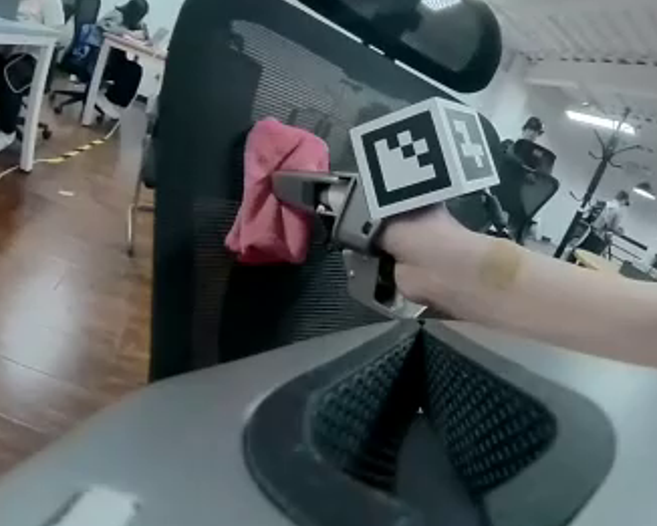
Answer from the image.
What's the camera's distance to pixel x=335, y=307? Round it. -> Around 15 in
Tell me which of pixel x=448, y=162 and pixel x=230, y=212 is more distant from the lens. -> Pixel x=230, y=212
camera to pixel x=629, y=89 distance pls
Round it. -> Around 76 in
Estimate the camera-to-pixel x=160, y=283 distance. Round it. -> Around 11 in
